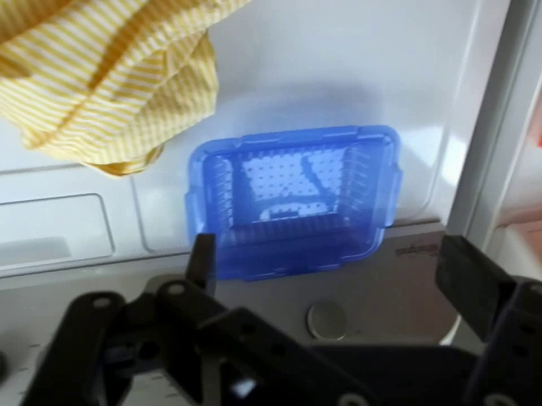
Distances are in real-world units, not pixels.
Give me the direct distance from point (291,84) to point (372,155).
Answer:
125 mm
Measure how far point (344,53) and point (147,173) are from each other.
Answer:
255 mm
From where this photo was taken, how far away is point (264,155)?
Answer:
484 mm
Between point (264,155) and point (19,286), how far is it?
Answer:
335 mm
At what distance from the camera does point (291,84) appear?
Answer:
455 mm
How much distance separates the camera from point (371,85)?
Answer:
478 mm
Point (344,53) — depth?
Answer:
449 mm
